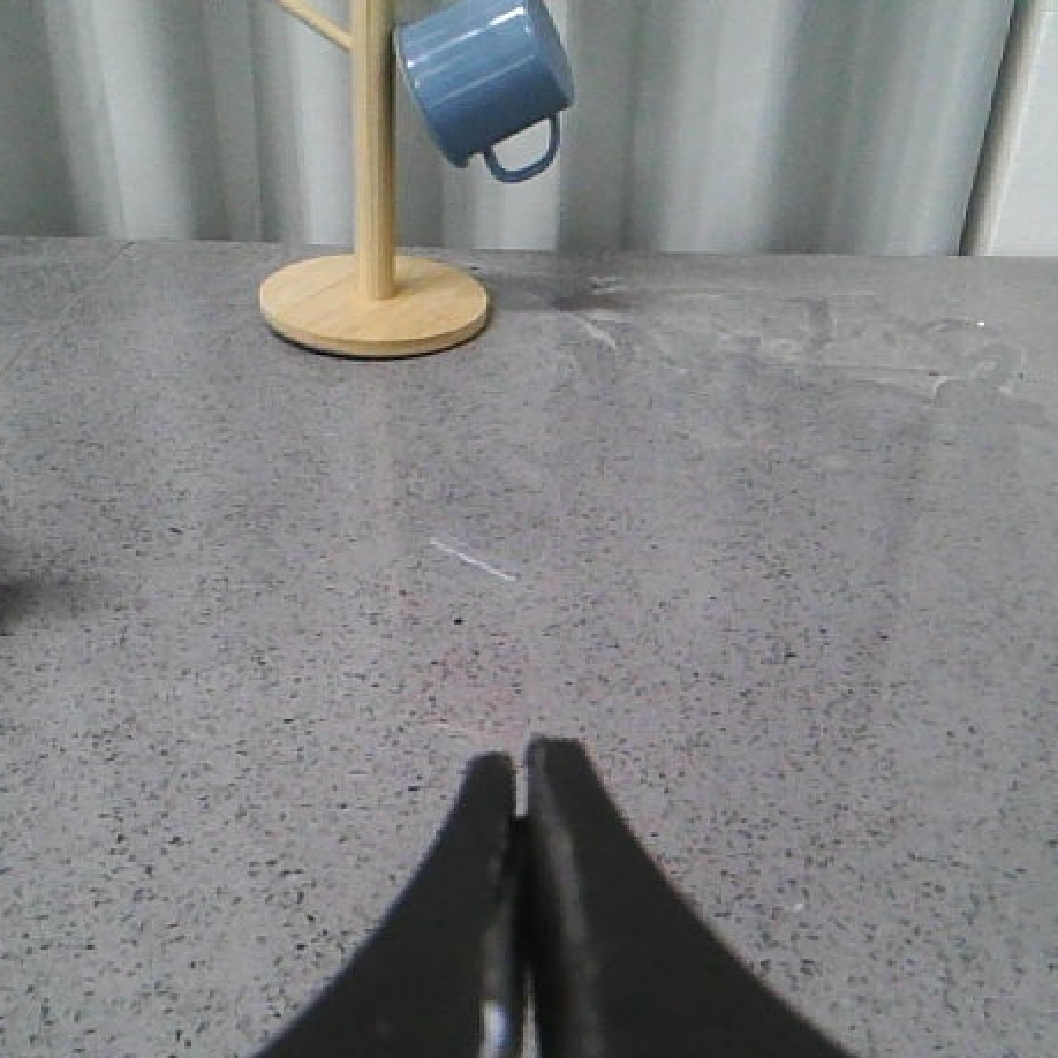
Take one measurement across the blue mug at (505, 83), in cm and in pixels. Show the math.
Actual size ≈ 7.4 cm
Edges: (427, 119), (566, 56)
Size in pixels = √((566 - 427)² + (119 - 56)²) = 153 px
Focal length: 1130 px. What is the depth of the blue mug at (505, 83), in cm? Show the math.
Depth = focal length × actual size / size in pixels = 1130 × 7.4 / 153 = 54.7 cm
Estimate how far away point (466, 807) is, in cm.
9.9
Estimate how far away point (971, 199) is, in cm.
75.4
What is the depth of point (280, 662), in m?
0.372
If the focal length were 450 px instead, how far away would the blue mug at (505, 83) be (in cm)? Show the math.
Depth = focal length × actual size / size in pixels = 450 × 7.4 / 153 = 21.8 cm
